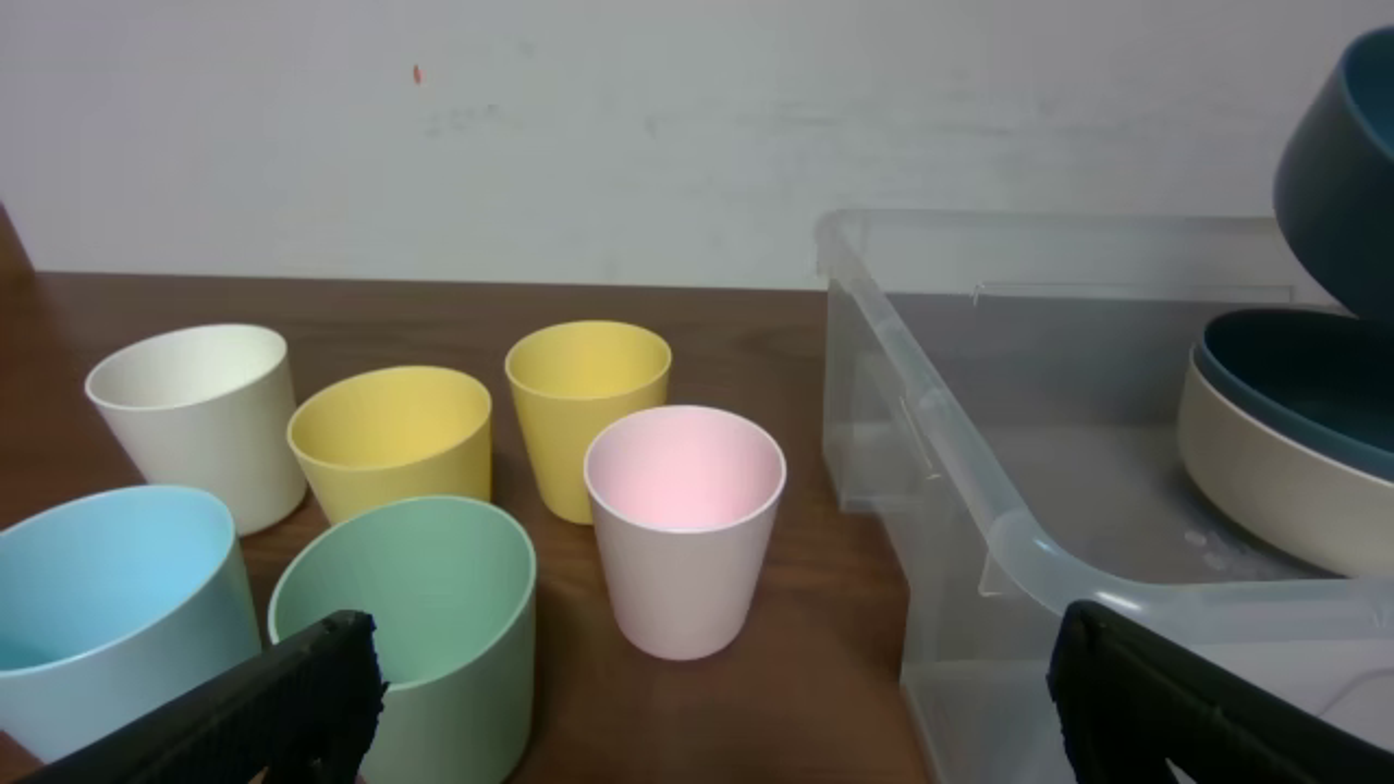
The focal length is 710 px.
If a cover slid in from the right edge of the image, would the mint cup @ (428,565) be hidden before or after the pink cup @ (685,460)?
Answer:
after
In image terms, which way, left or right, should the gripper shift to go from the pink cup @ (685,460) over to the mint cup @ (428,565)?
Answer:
left
